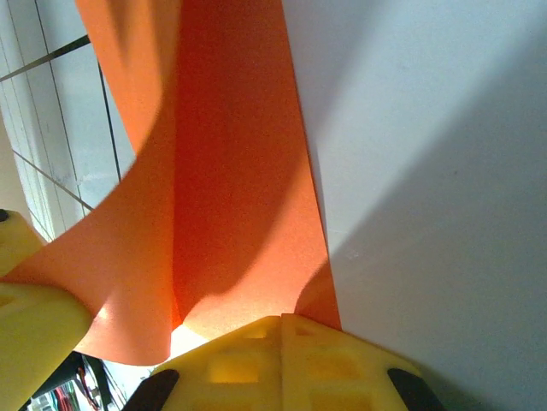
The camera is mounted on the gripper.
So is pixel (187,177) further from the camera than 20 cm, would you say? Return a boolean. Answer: False
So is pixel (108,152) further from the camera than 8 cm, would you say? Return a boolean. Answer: True
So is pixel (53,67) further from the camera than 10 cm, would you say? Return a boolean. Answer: True
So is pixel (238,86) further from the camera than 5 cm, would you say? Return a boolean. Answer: True
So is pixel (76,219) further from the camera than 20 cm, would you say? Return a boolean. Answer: True
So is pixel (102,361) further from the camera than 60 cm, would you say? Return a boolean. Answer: False
